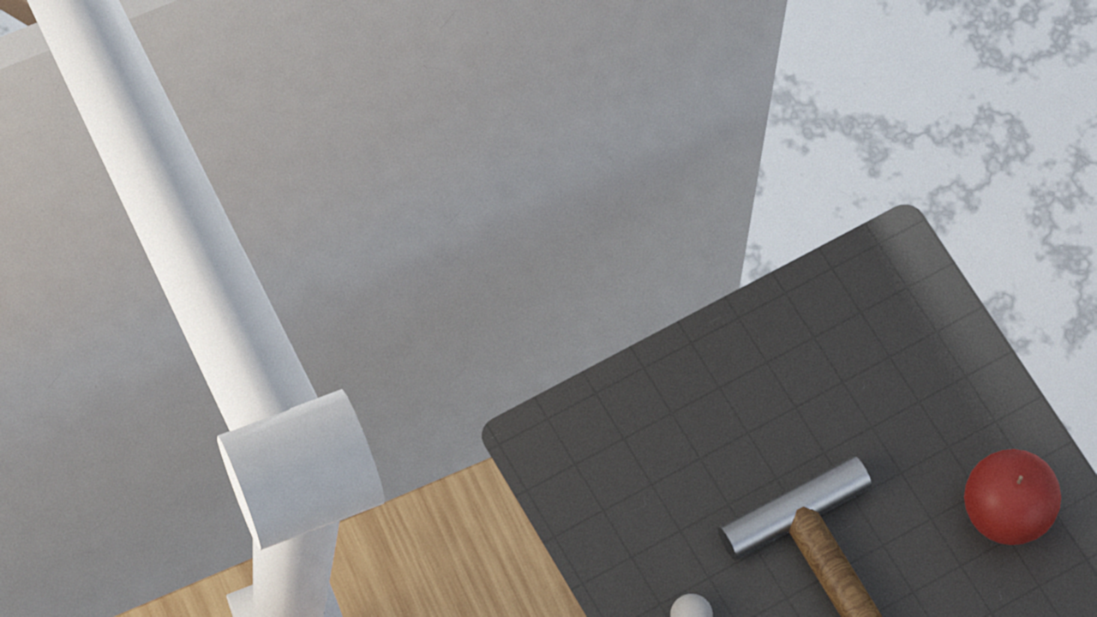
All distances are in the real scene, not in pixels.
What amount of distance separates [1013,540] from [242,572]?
0.54m

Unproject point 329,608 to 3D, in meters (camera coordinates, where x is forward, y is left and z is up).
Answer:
(2.127, 0.138, -0.188)

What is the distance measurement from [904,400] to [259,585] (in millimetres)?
671

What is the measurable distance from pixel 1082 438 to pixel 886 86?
39.5 centimetres

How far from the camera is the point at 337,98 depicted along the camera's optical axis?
7.333 feet

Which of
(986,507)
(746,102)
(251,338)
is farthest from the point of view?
(746,102)

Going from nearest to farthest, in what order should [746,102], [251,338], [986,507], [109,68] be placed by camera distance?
[251,338] < [109,68] < [986,507] < [746,102]

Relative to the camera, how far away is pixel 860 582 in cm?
234.9

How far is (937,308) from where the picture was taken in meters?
2.45

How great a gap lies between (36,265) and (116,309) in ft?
0.42

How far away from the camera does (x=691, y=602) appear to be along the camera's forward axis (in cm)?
233.2

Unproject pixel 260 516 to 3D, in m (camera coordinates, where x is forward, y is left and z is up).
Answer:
(1.558, 0.133, -0.096)

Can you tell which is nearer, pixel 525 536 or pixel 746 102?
pixel 525 536

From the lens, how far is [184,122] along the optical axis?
7.122 ft

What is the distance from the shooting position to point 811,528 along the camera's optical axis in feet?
7.73

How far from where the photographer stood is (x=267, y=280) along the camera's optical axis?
8.038ft

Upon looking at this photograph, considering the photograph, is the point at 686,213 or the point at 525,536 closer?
the point at 525,536

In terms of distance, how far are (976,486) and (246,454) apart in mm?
899

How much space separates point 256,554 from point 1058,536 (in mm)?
774

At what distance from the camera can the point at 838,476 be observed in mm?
2371

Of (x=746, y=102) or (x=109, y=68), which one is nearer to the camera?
(x=109, y=68)

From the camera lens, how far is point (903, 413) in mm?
2418

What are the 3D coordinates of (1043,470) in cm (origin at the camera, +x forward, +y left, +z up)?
(234.3, -34.3, -11.2)
